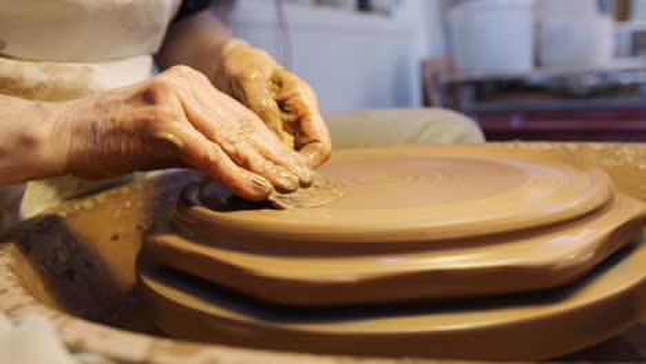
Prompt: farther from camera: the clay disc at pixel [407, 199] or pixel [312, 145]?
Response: Pixel [312, 145] lies farther out.

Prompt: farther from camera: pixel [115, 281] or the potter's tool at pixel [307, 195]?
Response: Pixel [115, 281] lies farther out.

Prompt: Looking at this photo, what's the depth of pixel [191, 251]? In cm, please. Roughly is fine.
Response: 49 cm from the camera.

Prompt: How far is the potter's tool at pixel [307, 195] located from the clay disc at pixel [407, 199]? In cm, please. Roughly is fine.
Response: approx 7 cm

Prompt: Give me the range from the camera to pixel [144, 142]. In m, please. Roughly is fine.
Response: Maybe 0.51 m.

